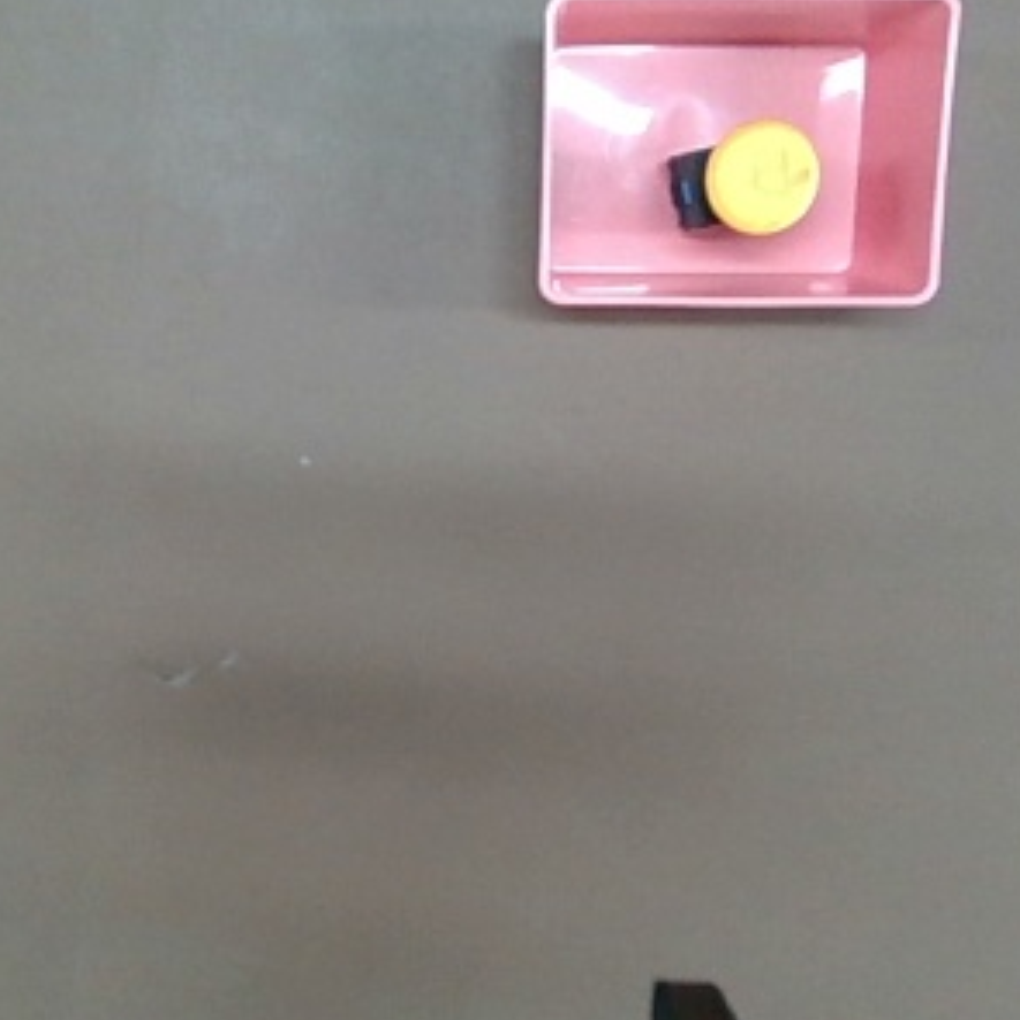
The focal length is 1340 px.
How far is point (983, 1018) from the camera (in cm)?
62.1
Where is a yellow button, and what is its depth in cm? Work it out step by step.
Position in the image: (758, 178)
Edge pixels: (762, 122), (762, 233)
Apparent size = 233 - 122 = 111 px
True size: about 3.7 cm
Distance = focal length * true size / apparent size = 1340 * 3.7 / 111 = 44.7 cm
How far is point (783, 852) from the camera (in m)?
0.61
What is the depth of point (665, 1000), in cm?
14.8
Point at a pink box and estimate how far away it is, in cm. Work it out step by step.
Position in the image: (651, 70)
Edge pixels: (544, 148), (945, 148)
Apparent size = 945 - 544 = 401 px
True size: about 15.1 cm
Distance = focal length * true size / apparent size = 1340 * 15.1 / 401 = 50.5 cm
